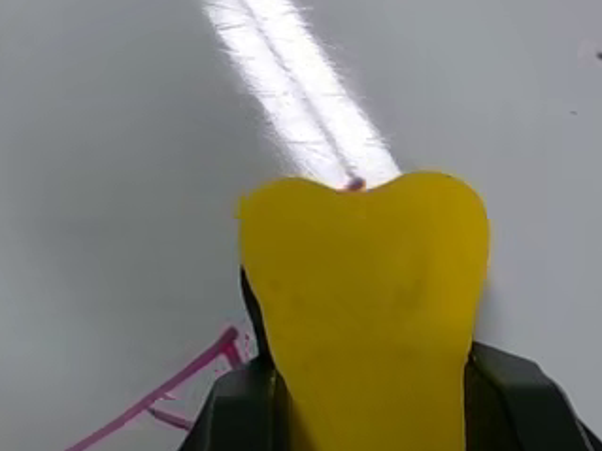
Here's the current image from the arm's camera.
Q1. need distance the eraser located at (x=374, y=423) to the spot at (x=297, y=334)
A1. ~0.6 in

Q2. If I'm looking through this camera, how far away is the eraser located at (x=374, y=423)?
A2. ~3.5 in

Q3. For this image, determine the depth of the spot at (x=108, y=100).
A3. ~5.1 in

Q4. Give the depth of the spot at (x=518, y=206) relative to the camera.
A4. ~4.7 in

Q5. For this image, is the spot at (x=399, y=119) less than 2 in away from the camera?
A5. no

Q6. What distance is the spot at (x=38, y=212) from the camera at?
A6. ~5.0 in

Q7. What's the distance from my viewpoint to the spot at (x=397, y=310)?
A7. ~3.6 in

